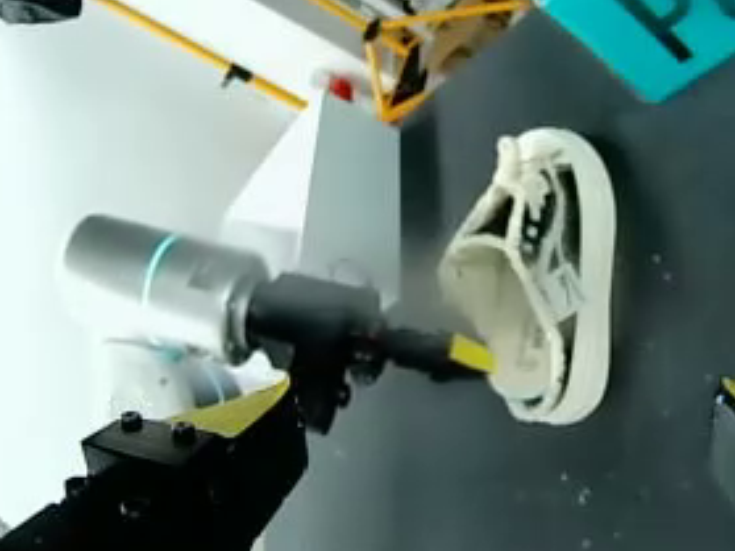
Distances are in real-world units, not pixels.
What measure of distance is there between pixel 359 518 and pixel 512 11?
2.100 metres

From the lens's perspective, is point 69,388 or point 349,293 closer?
point 349,293

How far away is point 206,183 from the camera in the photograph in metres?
2.078

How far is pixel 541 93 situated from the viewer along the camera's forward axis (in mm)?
565

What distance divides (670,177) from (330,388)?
0.311 metres

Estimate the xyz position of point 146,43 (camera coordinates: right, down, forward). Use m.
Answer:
(-0.991, -0.915, 2.095)

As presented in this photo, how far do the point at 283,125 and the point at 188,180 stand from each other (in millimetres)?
557

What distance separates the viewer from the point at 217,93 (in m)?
2.242

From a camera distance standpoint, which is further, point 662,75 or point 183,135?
point 183,135

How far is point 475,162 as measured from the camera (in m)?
0.633

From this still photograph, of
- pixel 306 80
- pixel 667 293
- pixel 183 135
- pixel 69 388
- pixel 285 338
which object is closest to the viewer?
pixel 667 293

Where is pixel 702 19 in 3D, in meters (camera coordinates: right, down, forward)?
(0.246, -0.192, 0.331)

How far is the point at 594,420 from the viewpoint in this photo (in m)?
0.392

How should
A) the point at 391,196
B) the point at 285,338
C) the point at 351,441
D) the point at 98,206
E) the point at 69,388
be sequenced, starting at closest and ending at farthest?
the point at 285,338
the point at 351,441
the point at 391,196
the point at 69,388
the point at 98,206

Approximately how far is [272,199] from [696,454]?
29.10 inches

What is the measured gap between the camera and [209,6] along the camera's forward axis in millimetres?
2193

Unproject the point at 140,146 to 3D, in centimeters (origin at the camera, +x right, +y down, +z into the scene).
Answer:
(-88.2, -44.7, 196.2)

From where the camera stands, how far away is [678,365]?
1.118ft

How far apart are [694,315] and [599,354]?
0.076 m

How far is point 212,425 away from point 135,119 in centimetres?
216.1

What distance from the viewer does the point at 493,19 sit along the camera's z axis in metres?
2.161

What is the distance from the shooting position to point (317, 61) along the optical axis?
246.6 centimetres

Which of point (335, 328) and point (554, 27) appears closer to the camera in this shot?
point (335, 328)
